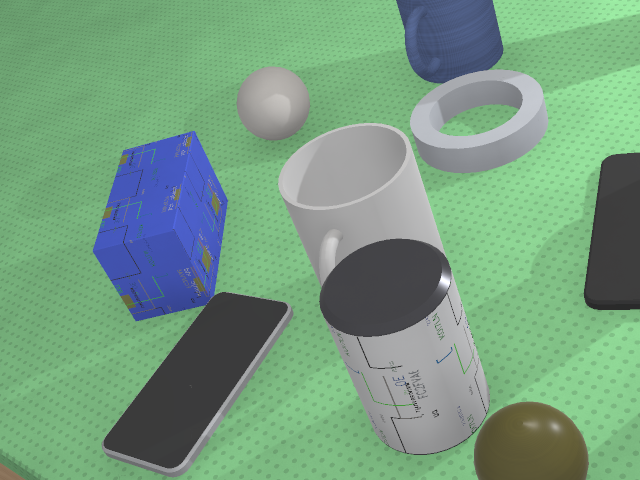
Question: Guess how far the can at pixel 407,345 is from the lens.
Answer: approx. 499 mm

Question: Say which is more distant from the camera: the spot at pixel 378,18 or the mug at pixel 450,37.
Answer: the spot at pixel 378,18

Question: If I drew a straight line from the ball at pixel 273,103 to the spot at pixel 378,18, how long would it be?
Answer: approx. 224 mm

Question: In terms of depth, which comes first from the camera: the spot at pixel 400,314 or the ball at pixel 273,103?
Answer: the spot at pixel 400,314

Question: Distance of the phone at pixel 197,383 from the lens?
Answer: approx. 655 mm

